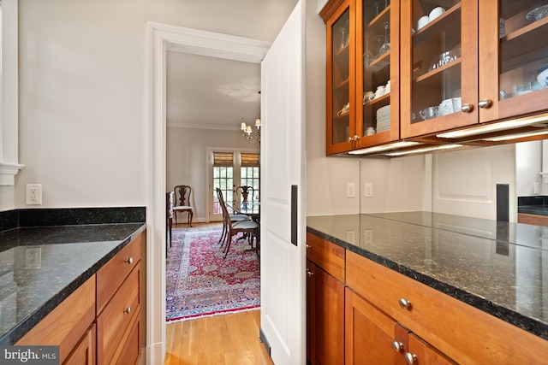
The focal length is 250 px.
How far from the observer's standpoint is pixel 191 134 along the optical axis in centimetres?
642

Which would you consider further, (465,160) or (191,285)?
(191,285)

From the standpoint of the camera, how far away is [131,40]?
1.54 metres

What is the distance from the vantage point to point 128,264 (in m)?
1.19

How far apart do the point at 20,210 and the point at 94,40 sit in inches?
42.4

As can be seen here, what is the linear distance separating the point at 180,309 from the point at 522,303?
7.66ft

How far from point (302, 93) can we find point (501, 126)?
0.77 metres

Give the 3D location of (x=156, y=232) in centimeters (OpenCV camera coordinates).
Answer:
(-75, 32, 157)

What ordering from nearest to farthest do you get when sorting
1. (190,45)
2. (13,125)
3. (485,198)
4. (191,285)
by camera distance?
(485,198)
(13,125)
(190,45)
(191,285)

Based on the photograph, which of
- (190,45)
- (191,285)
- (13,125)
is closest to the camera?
(13,125)

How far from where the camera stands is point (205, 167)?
259 inches

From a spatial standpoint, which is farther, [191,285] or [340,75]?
[191,285]

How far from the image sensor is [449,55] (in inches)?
40.0

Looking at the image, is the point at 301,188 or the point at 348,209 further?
the point at 348,209

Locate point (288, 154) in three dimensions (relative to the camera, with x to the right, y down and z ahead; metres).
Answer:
(0.08, -0.15, 1.33)

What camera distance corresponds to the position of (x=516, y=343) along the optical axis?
1.61ft

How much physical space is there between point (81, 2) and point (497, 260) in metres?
2.39

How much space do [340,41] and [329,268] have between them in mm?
1488

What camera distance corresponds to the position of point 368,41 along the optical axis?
145 cm

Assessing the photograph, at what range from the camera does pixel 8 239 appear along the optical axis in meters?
1.09

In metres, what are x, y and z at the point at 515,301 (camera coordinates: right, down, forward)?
(0.51, 0.25, 0.52)

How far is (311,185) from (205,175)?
5.26 m

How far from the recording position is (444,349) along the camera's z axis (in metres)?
0.64
